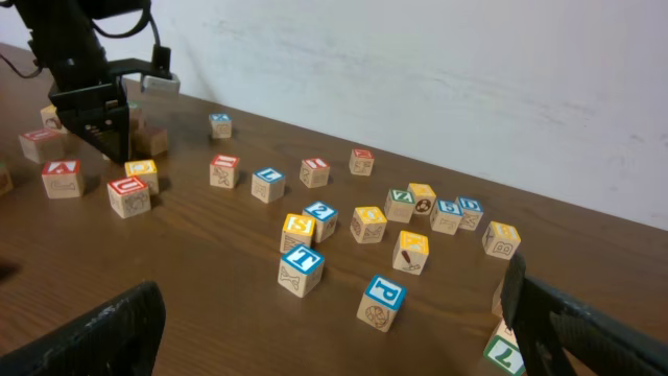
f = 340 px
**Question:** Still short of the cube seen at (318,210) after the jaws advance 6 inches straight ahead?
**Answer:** Yes.

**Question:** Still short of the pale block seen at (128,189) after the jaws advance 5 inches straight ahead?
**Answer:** Yes.

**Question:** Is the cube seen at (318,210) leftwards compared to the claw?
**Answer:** Yes.

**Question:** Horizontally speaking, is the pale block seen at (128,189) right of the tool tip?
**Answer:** No.

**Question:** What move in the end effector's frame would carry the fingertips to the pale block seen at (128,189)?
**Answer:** Left: 8.2 inches; down: 2.9 inches; forward: 9.4 inches.

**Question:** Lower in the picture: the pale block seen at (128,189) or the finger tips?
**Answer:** The finger tips.

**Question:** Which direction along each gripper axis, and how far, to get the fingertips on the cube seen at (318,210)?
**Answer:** Left: 0.6 inches; down: 4.2 inches; forward: 10.1 inches.

